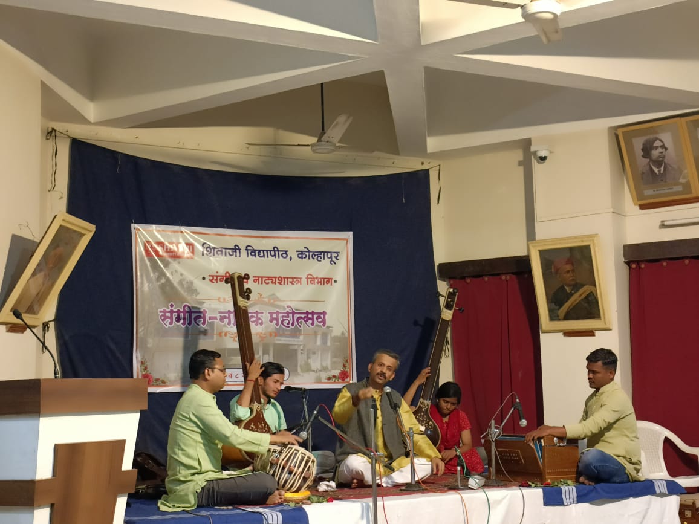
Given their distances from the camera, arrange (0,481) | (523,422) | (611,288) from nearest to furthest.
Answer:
(0,481) < (523,422) < (611,288)

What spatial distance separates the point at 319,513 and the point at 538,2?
2927mm

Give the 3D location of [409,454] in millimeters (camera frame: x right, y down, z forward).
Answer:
(442, 1432, 5930)

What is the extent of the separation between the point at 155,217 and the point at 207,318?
101 cm

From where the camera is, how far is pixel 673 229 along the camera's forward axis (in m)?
6.77

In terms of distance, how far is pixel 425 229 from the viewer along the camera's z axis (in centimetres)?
813

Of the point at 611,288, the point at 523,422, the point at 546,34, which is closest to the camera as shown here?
the point at 546,34

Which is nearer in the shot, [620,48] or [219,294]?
[620,48]

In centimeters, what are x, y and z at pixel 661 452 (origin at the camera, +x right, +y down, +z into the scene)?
(251, 154, 643)

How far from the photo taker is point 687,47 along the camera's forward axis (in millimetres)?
6164

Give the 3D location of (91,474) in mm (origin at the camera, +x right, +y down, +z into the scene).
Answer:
(-1094, 899, 3381)

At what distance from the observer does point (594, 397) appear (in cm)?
593

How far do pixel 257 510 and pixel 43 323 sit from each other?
2797 mm

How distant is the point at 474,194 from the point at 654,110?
6.46 feet

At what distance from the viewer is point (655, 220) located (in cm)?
689

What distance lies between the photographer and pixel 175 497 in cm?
457

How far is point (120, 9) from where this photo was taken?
4.84 metres

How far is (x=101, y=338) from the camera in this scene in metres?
6.62

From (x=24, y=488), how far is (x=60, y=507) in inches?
7.0

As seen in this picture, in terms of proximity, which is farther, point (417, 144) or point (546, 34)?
point (417, 144)

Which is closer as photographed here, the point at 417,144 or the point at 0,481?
the point at 0,481

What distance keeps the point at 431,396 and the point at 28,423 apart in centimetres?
461

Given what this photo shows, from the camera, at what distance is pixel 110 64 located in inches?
253
